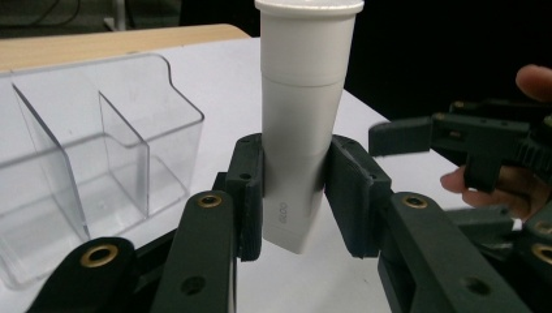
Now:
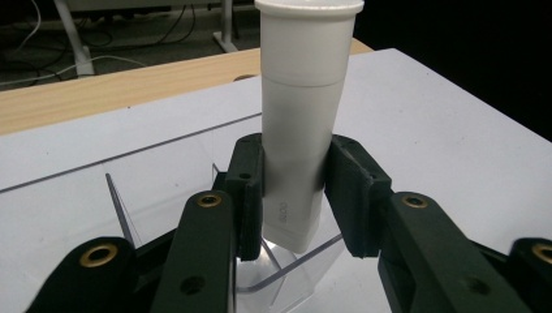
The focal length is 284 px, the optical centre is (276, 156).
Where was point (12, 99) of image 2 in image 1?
out of view
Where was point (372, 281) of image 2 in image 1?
hidden
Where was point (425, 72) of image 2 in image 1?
hidden
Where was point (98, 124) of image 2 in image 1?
out of view
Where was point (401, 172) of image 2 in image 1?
hidden
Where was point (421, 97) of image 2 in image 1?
hidden
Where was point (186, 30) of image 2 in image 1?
[70, 13]
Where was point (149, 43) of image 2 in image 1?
[18, 23]
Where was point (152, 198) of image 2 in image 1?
[51, 115]
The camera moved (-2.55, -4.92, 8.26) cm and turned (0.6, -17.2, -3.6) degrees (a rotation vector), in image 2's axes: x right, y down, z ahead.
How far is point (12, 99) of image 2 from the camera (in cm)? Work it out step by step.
In image 1: out of view, so can't triangulate
Estimated depth ≈ 28.2 cm
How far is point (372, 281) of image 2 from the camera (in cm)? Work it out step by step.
In image 1: hidden, so can't triangulate
Estimated depth ≈ 18.7 cm
